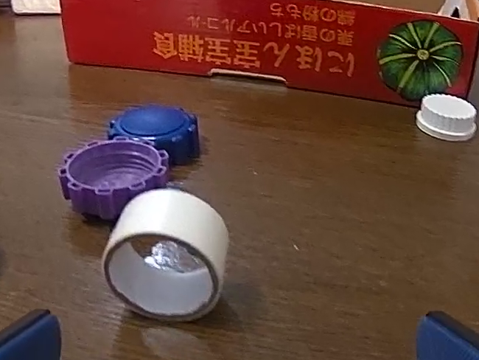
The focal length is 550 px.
Prompt: Width across the tape roll near (163, 260), please.
Response: about 1.7 in

Prompt: Between the purple lid near (101, 177) and the tape roll near (163, 260), which is at greater depth?
Response: the purple lid

